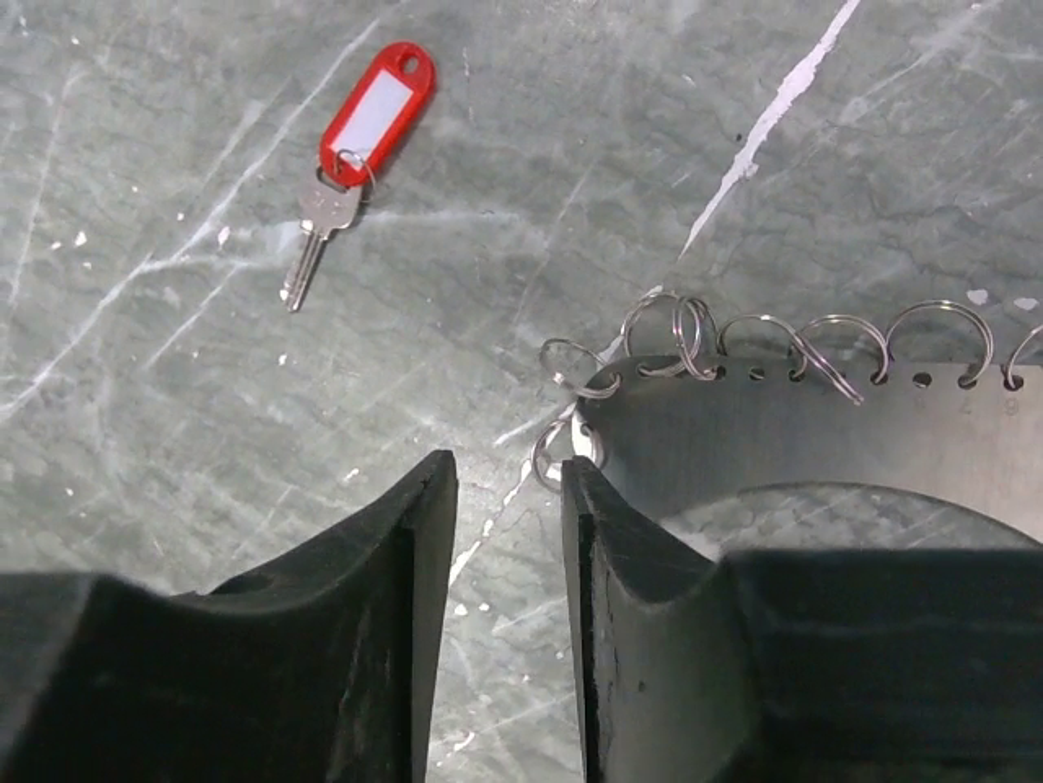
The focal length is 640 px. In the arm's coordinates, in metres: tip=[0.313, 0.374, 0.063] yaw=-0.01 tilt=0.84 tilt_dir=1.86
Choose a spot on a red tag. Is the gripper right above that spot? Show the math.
Red tag: pixel (375, 106)
Going straight down, the gripper lands at: (573, 428)
Error right in the picture: about -0.063 m
Error up in the picture: about 0.098 m
Picture right, in the arm's axes = (cos(yaw), sin(yaw)) = (cos(-0.01), sin(-0.01)) = (1.000, -0.010)
Picture up, in the arm's axes = (-sin(yaw), cos(yaw)) = (0.010, 1.000)
Move = error right * picture right + error up * picture up = -0.063 * (1.000, -0.010) + 0.098 * (0.010, 1.000) = (-0.062, 0.099) m
Target = tip + move = (0.313, 0.374) + (-0.062, 0.099) = (0.251, 0.473) m
Length of the move = sqrt((-0.062)^2 + 0.099^2) = 0.117 m
Lined up (within 0.02 m)? 0.117 >= 0.02, so no
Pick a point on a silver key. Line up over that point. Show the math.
Silver key: pixel (318, 229)
Going straight down, the gripper lands at: (573, 428)
Error right in the picture: about -0.087 m
Error up in the picture: about 0.062 m
Picture right, in the arm's axes = (cos(yaw), sin(yaw)) = (cos(-0.01), sin(-0.01)) = (1.000, -0.010)
Picture up, in the arm's axes = (-sin(yaw), cos(yaw)) = (0.010, 1.000)
Move = error right * picture right + error up * picture up = -0.087 * (1.000, -0.010) + 0.062 * (0.010, 1.000) = (-0.086, 0.063) m
Target = tip + move = (0.313, 0.374) + (-0.086, 0.063) = (0.227, 0.437) m
Length of the move = sqrt((-0.086)^2 + 0.063^2) = 0.107 m
Lined up before the move (within 0.02 m)? 0.107 >= 0.02, so no
